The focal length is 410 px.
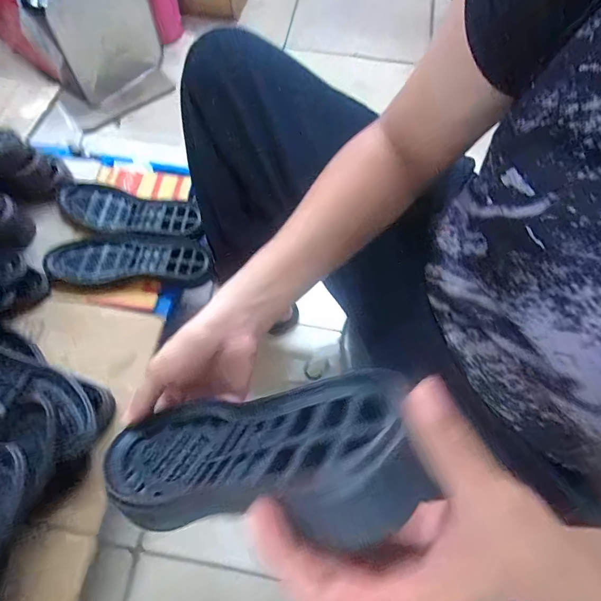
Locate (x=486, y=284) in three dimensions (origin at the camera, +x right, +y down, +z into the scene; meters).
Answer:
(0.125, -0.010, 0.273)

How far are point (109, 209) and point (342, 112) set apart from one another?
1.374 ft

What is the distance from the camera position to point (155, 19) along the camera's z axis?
1024 millimetres

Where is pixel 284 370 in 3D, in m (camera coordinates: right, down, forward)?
(-0.027, 0.116, 0.678)

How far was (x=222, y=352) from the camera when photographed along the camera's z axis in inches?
12.23

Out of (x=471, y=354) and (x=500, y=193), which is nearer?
(x=500, y=193)

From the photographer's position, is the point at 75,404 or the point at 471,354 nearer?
the point at 471,354

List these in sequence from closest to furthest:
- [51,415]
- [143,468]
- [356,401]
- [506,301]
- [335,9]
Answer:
[356,401] < [506,301] < [143,468] < [51,415] < [335,9]

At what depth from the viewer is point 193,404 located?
0.32m

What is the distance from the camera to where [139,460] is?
29.4cm

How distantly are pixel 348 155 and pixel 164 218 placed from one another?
0.40m

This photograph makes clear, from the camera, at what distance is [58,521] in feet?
1.56

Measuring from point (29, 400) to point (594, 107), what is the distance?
590 millimetres

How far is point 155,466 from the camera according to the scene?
279mm

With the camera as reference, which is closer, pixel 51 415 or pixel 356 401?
pixel 356 401

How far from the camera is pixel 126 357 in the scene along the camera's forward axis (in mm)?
572

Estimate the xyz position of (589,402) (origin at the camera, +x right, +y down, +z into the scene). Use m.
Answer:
(0.167, 0.059, 0.235)

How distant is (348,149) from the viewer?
0.35 metres

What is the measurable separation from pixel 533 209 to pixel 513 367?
114 millimetres

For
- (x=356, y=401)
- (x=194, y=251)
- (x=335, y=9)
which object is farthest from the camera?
(x=335, y=9)

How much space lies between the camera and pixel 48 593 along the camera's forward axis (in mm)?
450

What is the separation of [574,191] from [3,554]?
582 millimetres

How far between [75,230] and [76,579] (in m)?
0.48
